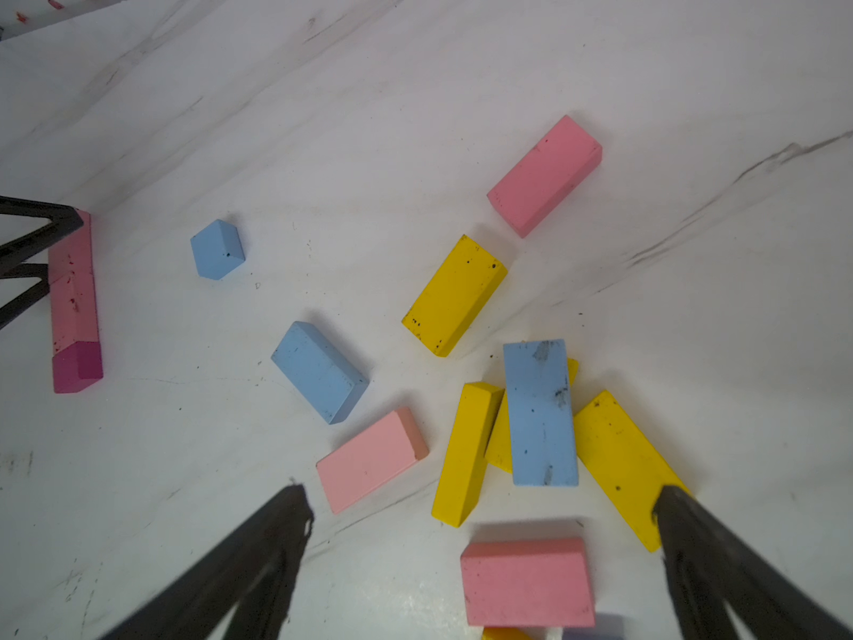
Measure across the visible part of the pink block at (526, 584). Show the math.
Actual span ≈ 6.0 cm
Edge pixels: (463, 588), (589, 582)
Apparent span = √((589 - 463)² + (588 - 582)²) = 126 px
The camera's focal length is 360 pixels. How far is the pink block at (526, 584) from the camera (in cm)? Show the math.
Depth = focal length · actual span / apparent span = 360 · 6.0 / 126 = 17.1 cm
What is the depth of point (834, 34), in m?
0.182
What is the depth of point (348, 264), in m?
0.242
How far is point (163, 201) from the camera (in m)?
0.303
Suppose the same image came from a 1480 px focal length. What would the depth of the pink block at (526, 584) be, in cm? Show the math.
Depth = focal length · actual span / apparent span = 1480 · 6.0 / 126 = 70.5 cm
